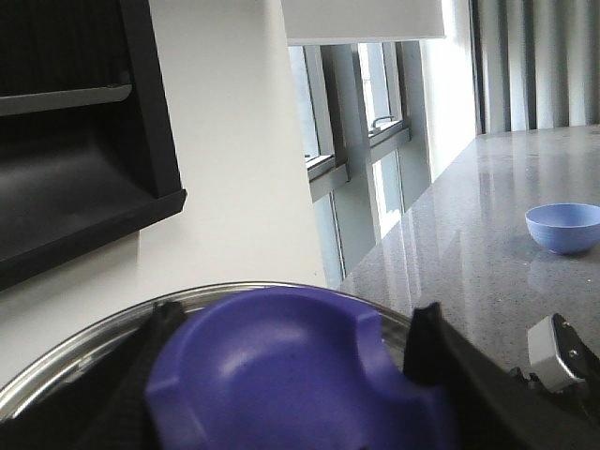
**Question:** Would you say pixel [269, 239] lies more than 100 cm from where the camera is?
**Answer:** No

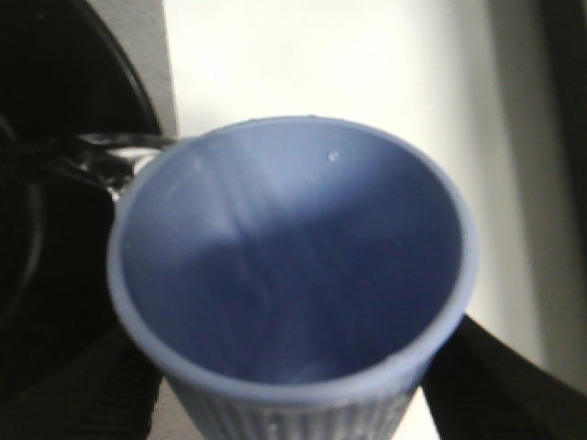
**Question:** Would you say pixel [71, 33] lies more than 30 cm from where the camera is?
**Answer:** No

